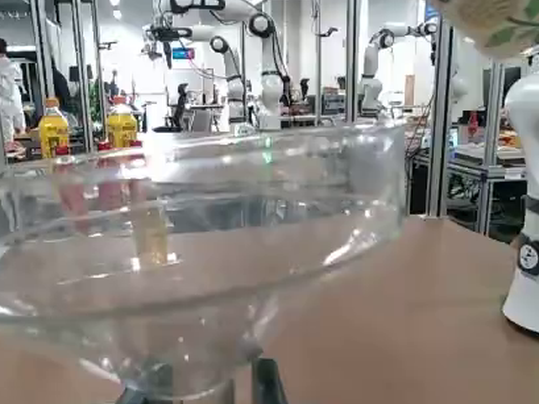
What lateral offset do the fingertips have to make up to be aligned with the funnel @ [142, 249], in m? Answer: left 0.012 m
